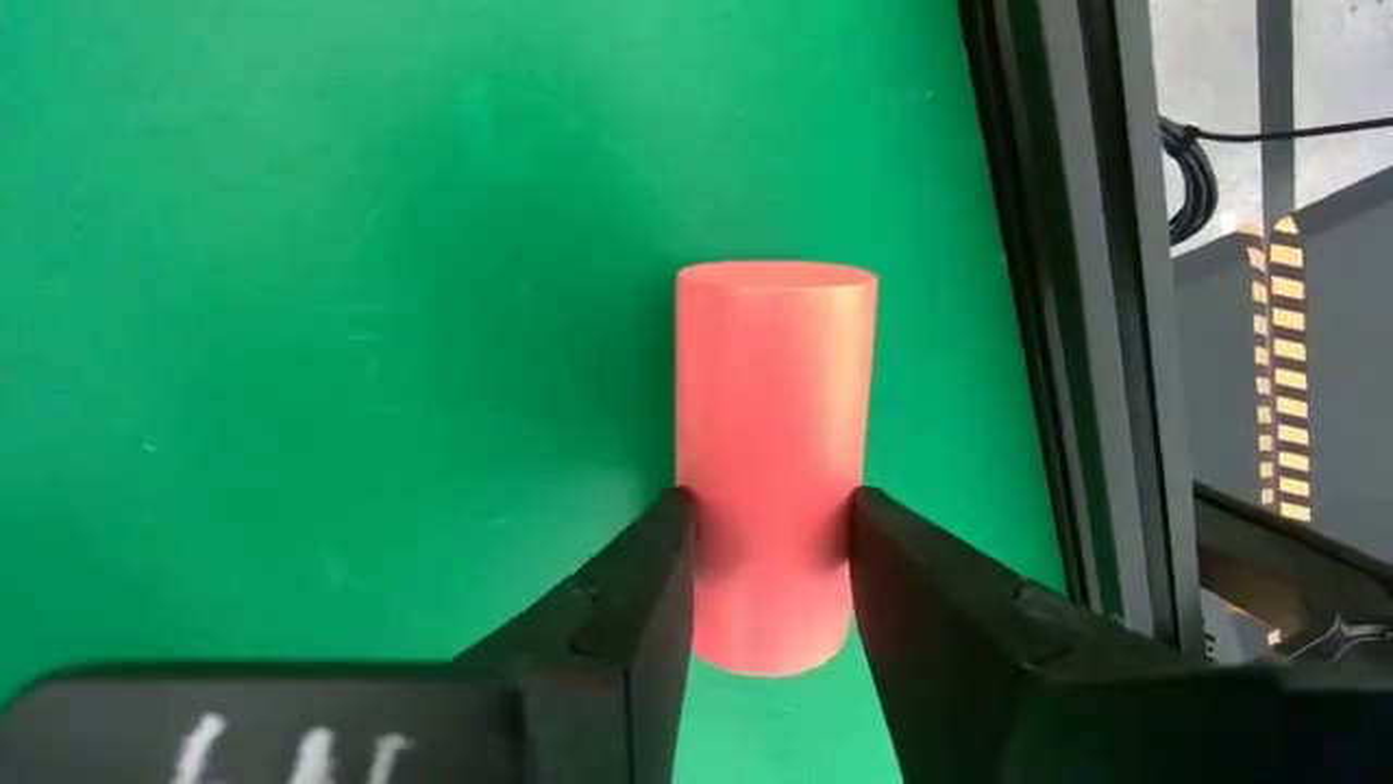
Query: Length of the salmon-orange cylinder (centimeters)? Return JSON.
Result: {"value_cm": 5.8}
Query: What gripper opening do I need for the salmon-orange cylinder (centimeters)? Return JSON.
Result: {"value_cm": 2.5}
